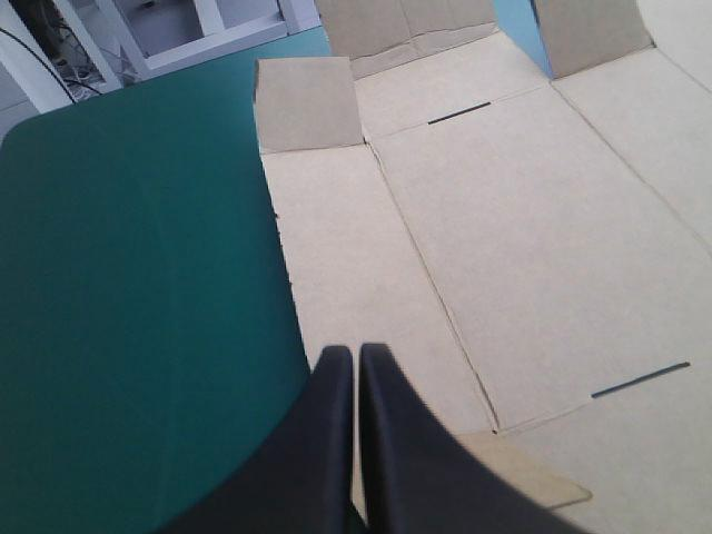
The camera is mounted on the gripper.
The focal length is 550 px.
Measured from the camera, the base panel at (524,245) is 15.7 inches away.
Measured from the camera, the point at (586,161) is 17.2 inches away.
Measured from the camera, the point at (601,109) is 18.6 inches away.
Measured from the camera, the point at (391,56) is 22.9 inches away.
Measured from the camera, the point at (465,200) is 17.3 inches away.
